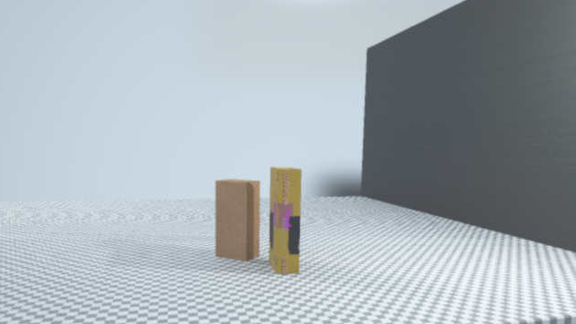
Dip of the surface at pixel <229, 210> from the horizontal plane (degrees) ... 90°
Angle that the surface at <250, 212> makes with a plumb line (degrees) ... 0°
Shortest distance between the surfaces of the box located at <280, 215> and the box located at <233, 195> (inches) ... 1.4 inches
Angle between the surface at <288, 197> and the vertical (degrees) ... 0°
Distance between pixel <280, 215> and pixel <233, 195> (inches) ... 4.4 inches
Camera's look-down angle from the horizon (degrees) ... 2°
